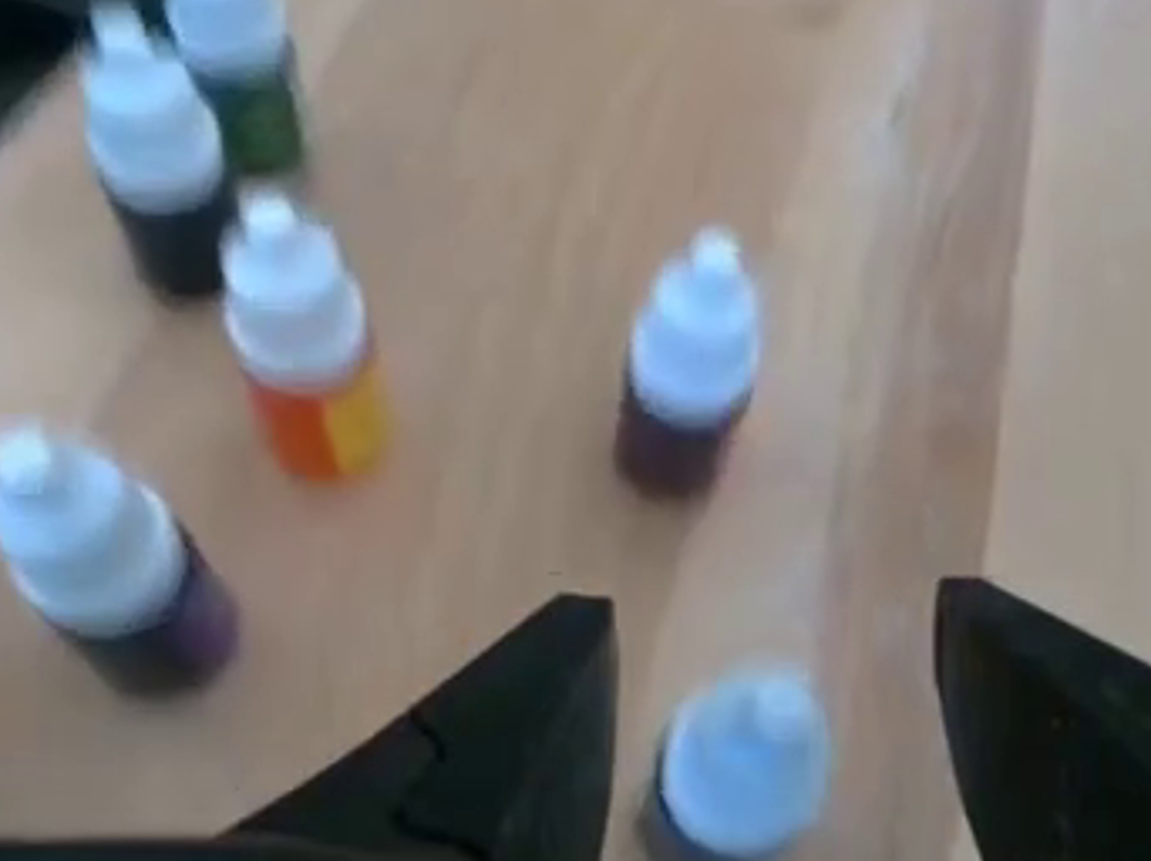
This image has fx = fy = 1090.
### Suppose the small white-capped bottle at (301, 324) stays put and the white cap at (694, 338) gets nudged toward it. Seen from the camera, does the white cap at (694, 338) slide left or right?
left

### If the white cap at (694, 338) slid steadily leftward across the picture while the small white-capped bottle at (301, 324) stayed put, would their side-to-side gap shrink at first?
yes

